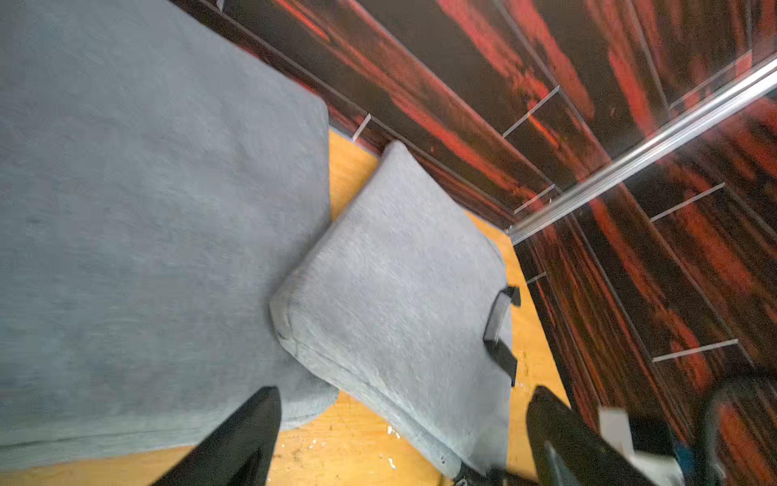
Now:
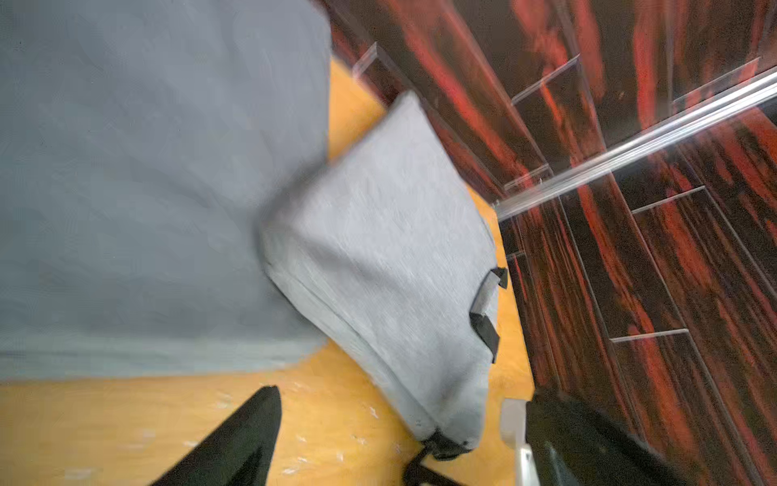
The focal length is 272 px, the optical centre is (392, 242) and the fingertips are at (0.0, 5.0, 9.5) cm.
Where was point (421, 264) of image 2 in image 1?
[424, 302]
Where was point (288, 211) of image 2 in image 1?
[288, 283]
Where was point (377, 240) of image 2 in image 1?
[377, 289]
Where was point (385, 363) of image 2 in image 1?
[398, 406]
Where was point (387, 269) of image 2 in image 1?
[389, 315]
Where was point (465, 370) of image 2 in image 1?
[484, 400]
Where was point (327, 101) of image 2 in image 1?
[327, 172]
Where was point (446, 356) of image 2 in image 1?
[461, 388]
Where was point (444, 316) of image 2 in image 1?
[456, 348]
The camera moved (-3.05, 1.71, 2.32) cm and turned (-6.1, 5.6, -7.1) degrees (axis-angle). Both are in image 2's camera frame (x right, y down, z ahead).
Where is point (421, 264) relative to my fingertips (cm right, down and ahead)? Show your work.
Same point in image 1: (424, 302)
Lens distortion: small
Without the rotation = (424, 302) rotated by (6.1, -5.6, 7.1) degrees = (391, 274)
Disparity in x = 391 − 421 = -30 px
Pixels from centre = 391 − 392 = -1 px
Depth = (focal length × move right − pixels from centre × move ahead) ÷ disparity = (272 × (-3.05) − (-1) × 2.32) ÷ (-30) = (-829.6 − (-2.32)) ÷ (-30) = -827.28 ÷ (-30) = 27.6 cm
Right of the camera ≈ 3.0 cm
Down from the camera ≈ 2.0 cm
From the fingertips = (right, down, depth) − fingertips = (3.0, 2.0, 27.6) − (0.0, 5.0, 9.5) = (3.0, -3.0, 18.1) cm
Between the fingers? no
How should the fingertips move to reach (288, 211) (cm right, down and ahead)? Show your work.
Same point in image 1: (288, 283)
Lens distortion: small, but non-square pixels can throw off triangulation
Depth by eye ≈ 18.6 cm
Right of the camera = (x − centre x) × depth ÷ focal length = (288 − 392) × 18.6 ÷ 272 = -7.1 cm
Down from the camera = (y − centre y) × depth ÷ focal length = (211 − 242) × 18.6 ÷ 272 = -2.1 cm
From the fingertips = (right, down, depth) − fingertips = (-7.1, -2.1, 18.6) − (0.0, 5.0, 9.5) = (-7.1, -7.1, 9.1) cm
Between the fingers? no
